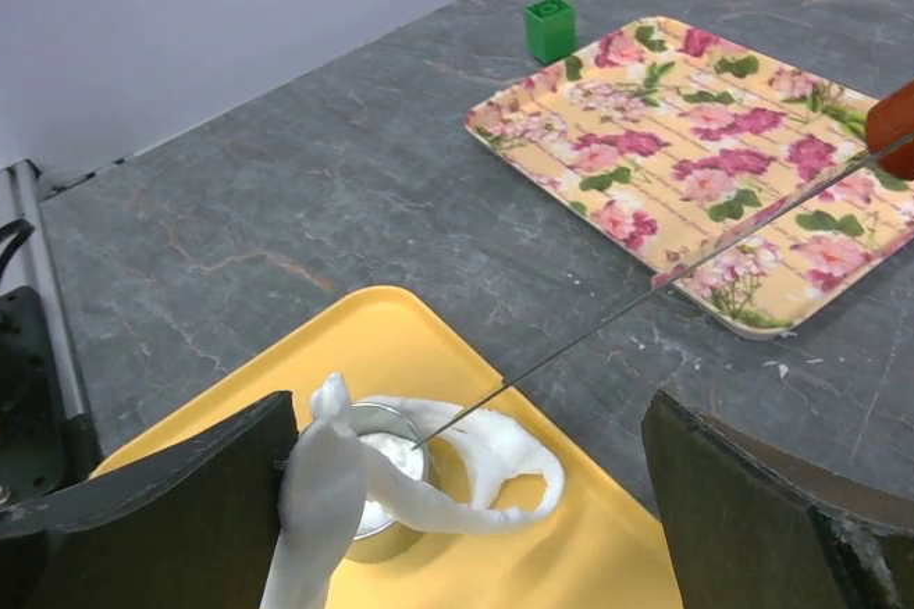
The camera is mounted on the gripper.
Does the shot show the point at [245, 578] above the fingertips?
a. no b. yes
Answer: a
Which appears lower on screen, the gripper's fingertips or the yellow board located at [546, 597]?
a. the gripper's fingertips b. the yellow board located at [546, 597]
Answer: b
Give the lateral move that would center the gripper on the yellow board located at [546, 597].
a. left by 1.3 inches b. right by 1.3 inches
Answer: b
